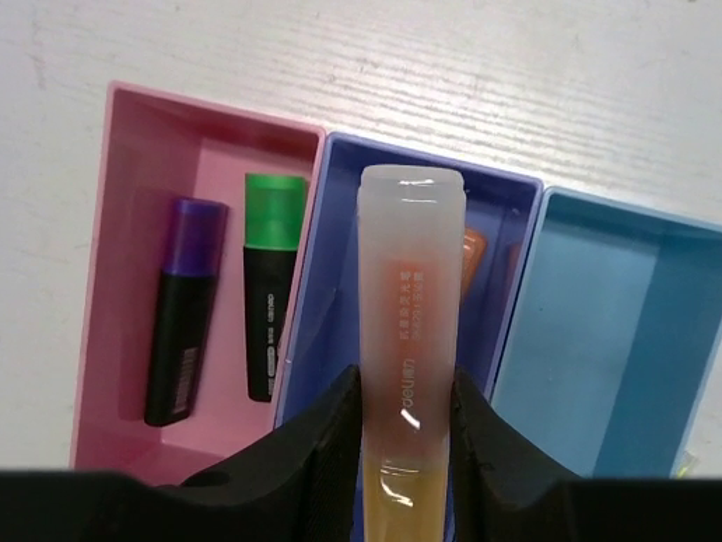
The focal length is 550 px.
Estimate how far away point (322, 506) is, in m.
0.09
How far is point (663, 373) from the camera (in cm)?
22.2
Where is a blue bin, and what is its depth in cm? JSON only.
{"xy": [308, 297], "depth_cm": 19.7}
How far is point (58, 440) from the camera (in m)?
0.28
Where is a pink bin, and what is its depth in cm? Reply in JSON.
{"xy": [125, 185], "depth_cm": 19.6}
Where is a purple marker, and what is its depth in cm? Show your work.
Location: (186, 313)
Endpoints: (167, 425), (200, 201)
Size in the image = √((200 - 167)² + (425 - 201)²) = 226 px
Physical size ≈ 10.5 cm
Depth = focal length · physical size / size in the image = 550 · 10.5 / 226 = 25.6 cm
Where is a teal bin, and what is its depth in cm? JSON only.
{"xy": [613, 339], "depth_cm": 26.2}
